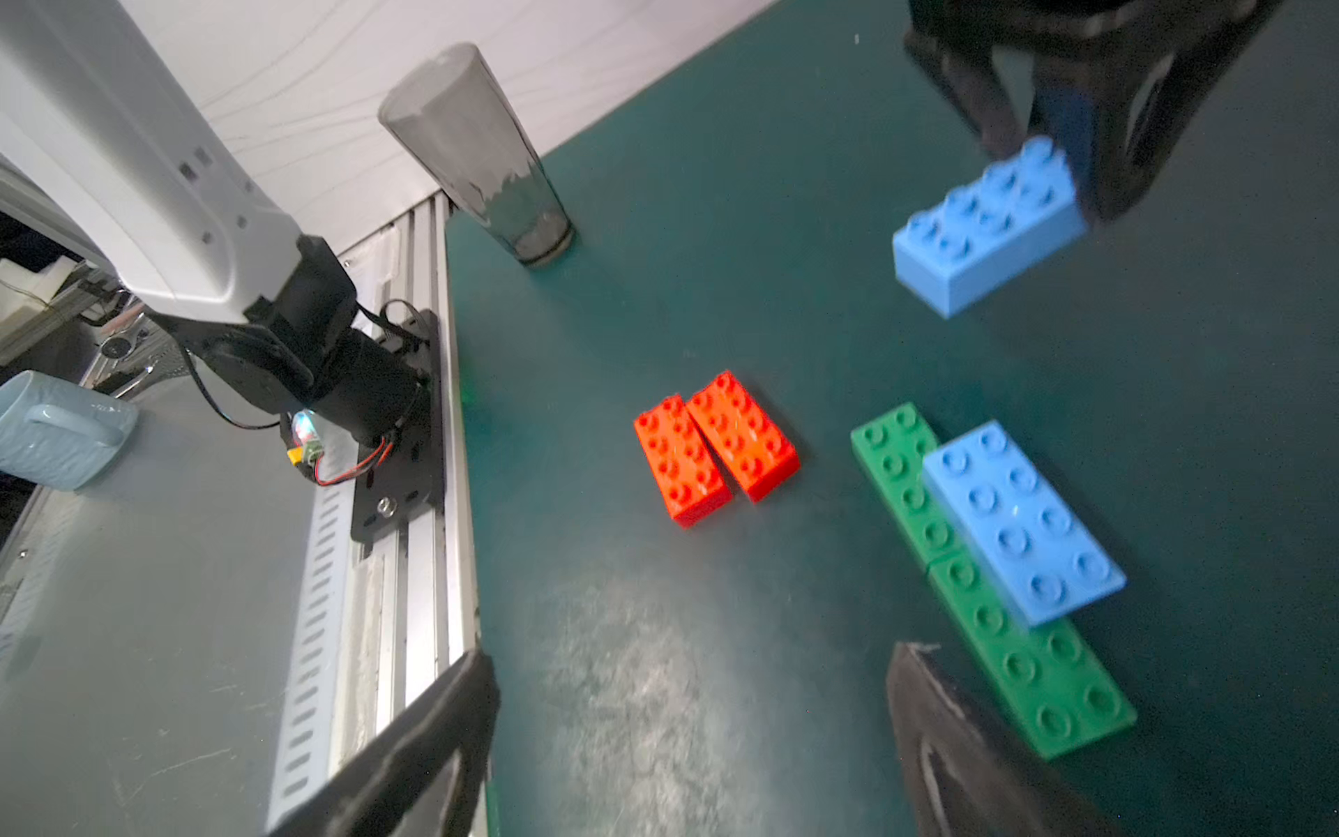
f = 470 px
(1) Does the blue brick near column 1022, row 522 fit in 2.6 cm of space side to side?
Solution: no
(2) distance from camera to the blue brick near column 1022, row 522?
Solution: about 17.4 cm
